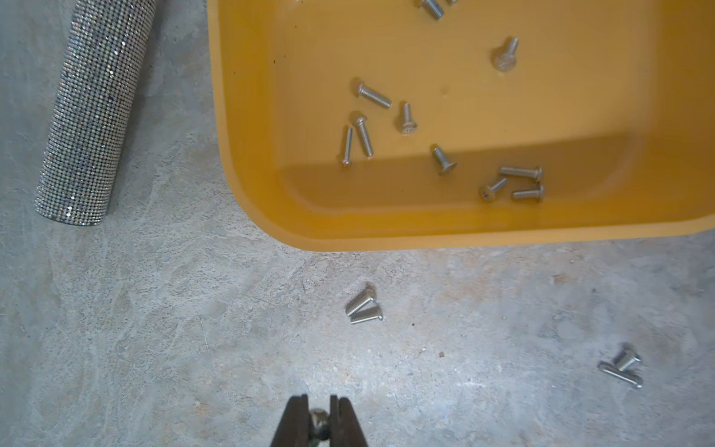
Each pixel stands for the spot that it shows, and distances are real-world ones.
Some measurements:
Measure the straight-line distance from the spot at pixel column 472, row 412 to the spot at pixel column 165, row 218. about 24.8 cm
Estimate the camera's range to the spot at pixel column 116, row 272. about 20.6 cm
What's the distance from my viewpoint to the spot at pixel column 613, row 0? about 19.1 cm
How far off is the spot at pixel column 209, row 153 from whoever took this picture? about 20.1 cm
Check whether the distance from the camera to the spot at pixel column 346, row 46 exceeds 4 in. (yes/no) yes
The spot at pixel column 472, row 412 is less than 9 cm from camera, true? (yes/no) no
